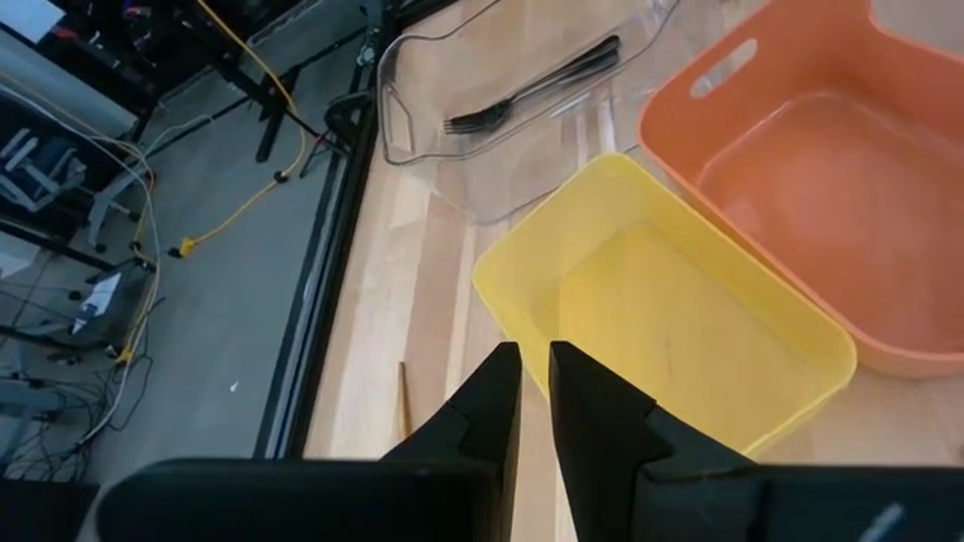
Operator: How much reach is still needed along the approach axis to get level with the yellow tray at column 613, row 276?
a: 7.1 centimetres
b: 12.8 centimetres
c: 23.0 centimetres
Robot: c
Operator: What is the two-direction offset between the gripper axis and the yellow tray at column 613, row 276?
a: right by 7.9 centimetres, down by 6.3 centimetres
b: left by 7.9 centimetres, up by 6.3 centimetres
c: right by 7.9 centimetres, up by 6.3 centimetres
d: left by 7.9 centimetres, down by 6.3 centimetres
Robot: a
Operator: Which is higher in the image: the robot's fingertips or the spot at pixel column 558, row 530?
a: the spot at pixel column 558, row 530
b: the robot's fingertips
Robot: b
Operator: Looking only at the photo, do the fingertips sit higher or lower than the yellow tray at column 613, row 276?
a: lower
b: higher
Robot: a
